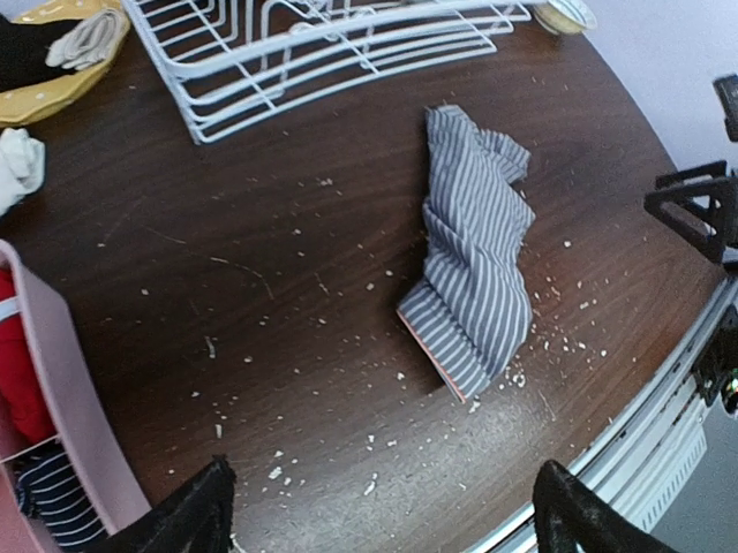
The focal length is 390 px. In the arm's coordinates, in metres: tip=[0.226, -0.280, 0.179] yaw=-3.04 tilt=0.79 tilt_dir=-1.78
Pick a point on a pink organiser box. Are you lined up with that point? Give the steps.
Pink organiser box: pixel (85, 437)
Spot straight below the gripper: (312, 436)
Offset right in the picture ≈ -0.137 m
Offset up in the picture ≈ -0.008 m
Picture right, in the arm's axes = (cos(yaw), sin(yaw)) = (cos(-3.04), sin(-3.04)) = (-0.995, -0.101)
Picture up, in the arm's axes = (-sin(yaw), cos(yaw)) = (0.101, -0.995)
Move = offset right × picture right + offset up × picture up = -0.137 × (-0.995, -0.101) + (-0.008) × (0.101, -0.995) = (0.136, 0.022) m
Goal = tip + move = (0.226, -0.280) + (0.136, 0.022) = (0.362, -0.258) m
Distance to move = √(0.136² + 0.022²) = 0.138 m
Lined up (within 0.02 m)? 0.138 ≥ 0.02, so no
